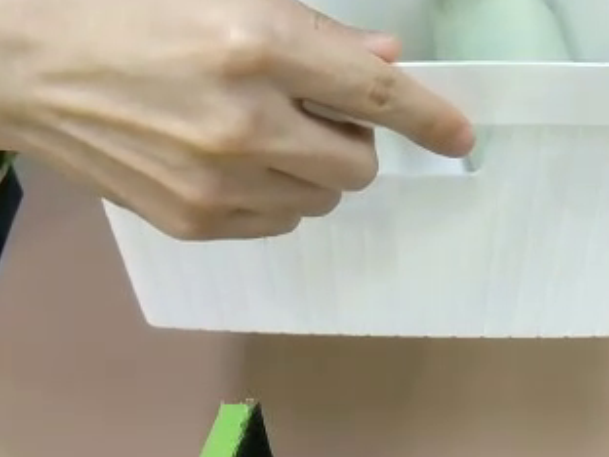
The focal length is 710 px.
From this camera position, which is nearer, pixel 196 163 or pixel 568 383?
pixel 196 163

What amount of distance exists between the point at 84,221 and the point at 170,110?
473mm

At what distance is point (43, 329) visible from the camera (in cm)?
57.8

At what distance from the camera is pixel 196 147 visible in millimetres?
189

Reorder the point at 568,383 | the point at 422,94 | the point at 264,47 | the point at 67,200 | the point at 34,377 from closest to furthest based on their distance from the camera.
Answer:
the point at 264,47 → the point at 422,94 → the point at 568,383 → the point at 34,377 → the point at 67,200

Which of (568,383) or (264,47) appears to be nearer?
(264,47)

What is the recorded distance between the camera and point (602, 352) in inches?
18.96

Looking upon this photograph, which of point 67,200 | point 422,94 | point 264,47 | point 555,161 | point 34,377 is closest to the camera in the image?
point 264,47

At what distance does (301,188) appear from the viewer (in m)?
0.214

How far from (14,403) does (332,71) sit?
47.3 cm

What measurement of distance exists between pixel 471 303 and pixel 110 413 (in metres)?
0.329

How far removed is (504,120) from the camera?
0.245 meters

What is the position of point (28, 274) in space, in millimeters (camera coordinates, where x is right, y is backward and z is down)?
(-251, -612, 43)

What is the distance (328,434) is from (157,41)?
0.369 metres

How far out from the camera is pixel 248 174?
20.2 cm

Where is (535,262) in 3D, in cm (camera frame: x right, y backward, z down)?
(9.9, -29.2, 1.5)

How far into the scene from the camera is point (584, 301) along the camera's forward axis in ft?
1.006

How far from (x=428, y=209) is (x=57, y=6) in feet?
0.528

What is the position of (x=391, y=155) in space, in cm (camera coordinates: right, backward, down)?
(3.3, -26.7, -2.8)

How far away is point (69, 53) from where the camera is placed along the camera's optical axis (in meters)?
0.187

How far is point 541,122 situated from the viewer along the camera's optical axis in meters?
0.244

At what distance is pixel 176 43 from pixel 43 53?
0.137 ft

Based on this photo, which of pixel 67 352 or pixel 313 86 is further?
pixel 67 352
